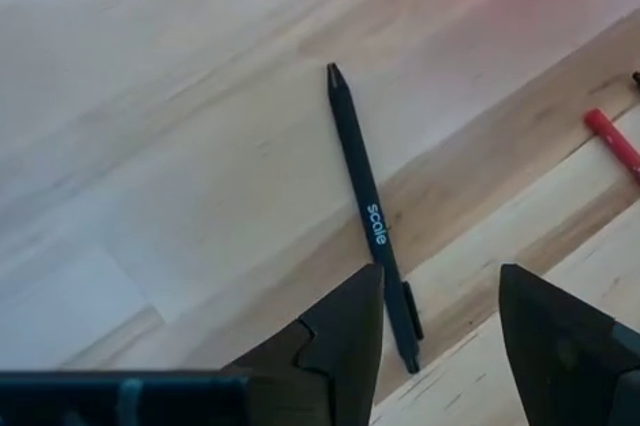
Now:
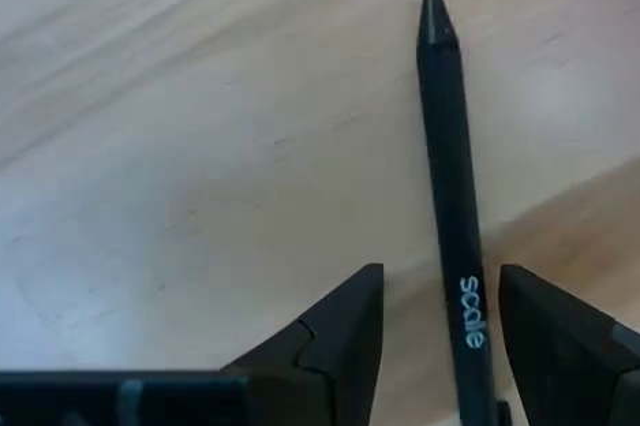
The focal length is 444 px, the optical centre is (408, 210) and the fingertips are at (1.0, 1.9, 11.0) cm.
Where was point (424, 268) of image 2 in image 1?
[348, 208]
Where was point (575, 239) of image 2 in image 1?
[427, 181]
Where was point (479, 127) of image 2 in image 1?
[367, 122]
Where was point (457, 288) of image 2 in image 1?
[367, 212]
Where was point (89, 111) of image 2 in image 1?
[149, 142]
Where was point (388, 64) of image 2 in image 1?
[310, 100]
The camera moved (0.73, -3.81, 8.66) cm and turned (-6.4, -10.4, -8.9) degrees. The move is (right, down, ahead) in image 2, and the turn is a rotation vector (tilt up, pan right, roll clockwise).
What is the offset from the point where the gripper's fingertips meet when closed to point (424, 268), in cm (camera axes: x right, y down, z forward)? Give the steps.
Match in image 1: (348, 208)
Lens distortion: small
With the camera's turn undone = (348, 208) rotated by (6.4, 10.4, 8.9) degrees = (433, 155)
Disparity in y = 155 - 268 = -113 px
Pixels from centre = 155 - 210 = -55 px
Depth = (focal length * move down - pixels from centre * move ahead) / disparity = (444 * (-3.81) - (-55) * 8.66) / (-113) = (-1691.64 - (-476.3)) / (-113) = -1215.34 / (-113) = 10.8 cm
Right of the camera = (x - centre x) * depth / focal length = (424 - 408) * 10.8 / 444 = 0.4 cm
Down from the camera = (y - centre y) * depth / focal length = (268 - 210) * 10.8 / 444 = 1.4 cm
From the fingertips = (right, down, depth) - fingertips = (0.4, 1.4, 10.8) - (1.0, 1.9, 11.0) = (-0.6, -0.5, -0.2) cm
Between the fingers? yes
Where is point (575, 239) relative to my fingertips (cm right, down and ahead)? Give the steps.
Match in image 1: (427, 181)
Lens distortion: small
With the camera's turn undone = (427, 181) rotated by (6.4, 10.4, 8.9) degrees = (518, 139)
Disparity in y = 139 - 239 = -100 px
Pixels from centre = 139 - 210 = -71 px
Depth = (focal length * move down - pixels from centre * move ahead) / disparity = (444 * (-3.81) - (-71) * 8.66) / (-100) = (-1691.64 - (-614.86)) / (-100) = -1076.78 / (-100) = 10.8 cm
Right of the camera = (x - centre x) * depth / focal length = (575 - 408) * 10.8 / 444 = 4.1 cm
Down from the camera = (y - centre y) * depth / focal length = (239 - 210) * 10.8 / 444 = 0.7 cm
From the fingertips = (right, down, depth) - fingertips = (4.1, 0.7, 10.8) - (1.0, 1.9, 11.0) = (3.1, -1.2, -0.2) cm
Between the fingers? maybe
